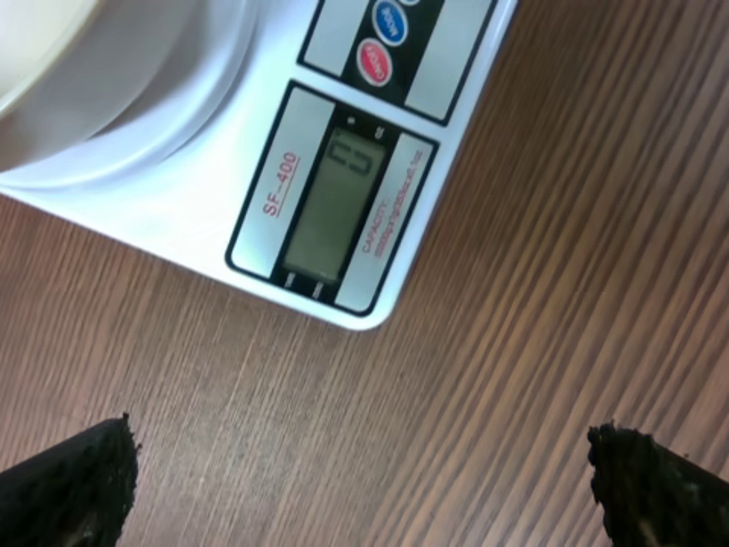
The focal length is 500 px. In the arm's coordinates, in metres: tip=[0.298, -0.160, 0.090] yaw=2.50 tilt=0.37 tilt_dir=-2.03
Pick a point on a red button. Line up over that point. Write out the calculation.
Red button: at (372, 60)
Spot straight below the gripper: (391, 335)
Error right in the image ≈ -0.007 m
Error up in the image ≈ 0.100 m
Image right, in the arm's axes = (cos(yaw), sin(yaw)) = (cos(2.50), sin(2.50)) = (-0.801, 0.598)
Image up, in the arm's axes = (-sin(yaw), cos(yaw)) = (-0.598, -0.801)
Move = error right · image right + error up · image up = -0.007 · (-0.801, 0.598) + 0.100 · (-0.598, -0.801) = (-0.054, -0.084) m
Target = tip + move = (0.298, -0.160) + (-0.054, -0.084) = (0.244, -0.244) m
Distance to move = √((-0.054)² + (-0.084)²) = 0.100 m
Lined up before moving (within 0.02 m)? 0.100 ≥ 0.02, so no
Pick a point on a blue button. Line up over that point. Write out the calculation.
Blue button: at (391, 22)
Spot straight below the gripper: (391, 335)
Error right in the image ≈ -0.002 m
Error up in the image ≈ 0.112 m
Image right, in the arm's axes = (cos(yaw), sin(yaw)) = (cos(2.50), sin(2.50)) = (-0.801, 0.598)
Image up, in the arm's axes = (-sin(yaw), cos(yaw)) = (-0.598, -0.801)
Move = error right · image right + error up · image up = -0.002 · (-0.801, 0.598) + 0.112 · (-0.598, -0.801) = (-0.065, -0.091) m
Target = tip + move = (0.298, -0.160) + (-0.065, -0.091) = (0.233, -0.251) m
Distance to move = √((-0.065)² + (-0.091)²) = 0.112 m
Lined up before moving (within 0.02 m)? 0.112 ≥ 0.02, so no
